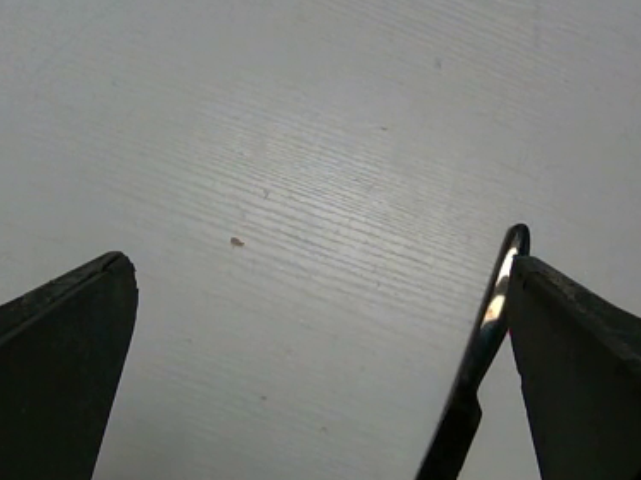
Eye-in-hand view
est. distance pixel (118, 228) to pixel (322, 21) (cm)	15.9
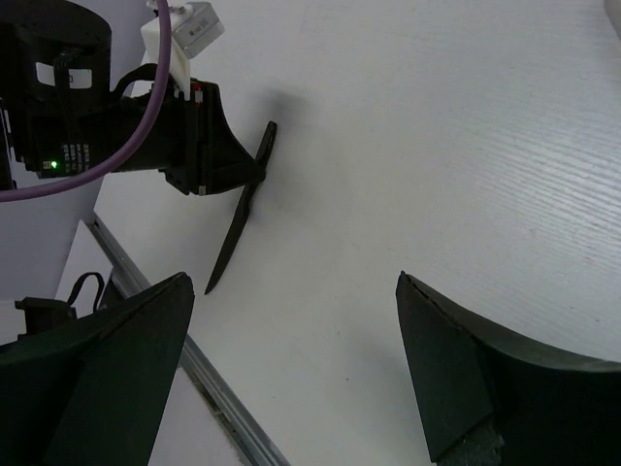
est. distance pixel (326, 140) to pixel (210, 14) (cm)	14.4
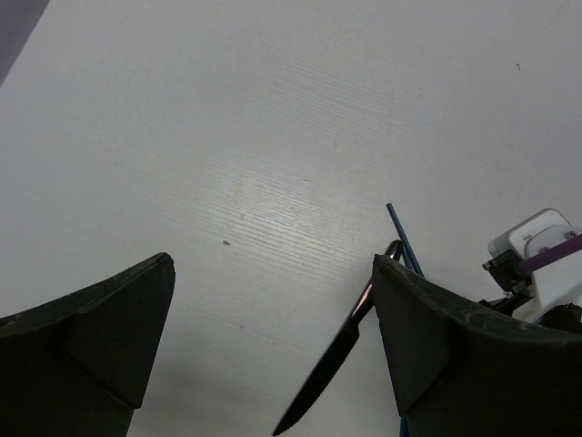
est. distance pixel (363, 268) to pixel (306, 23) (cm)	27.7
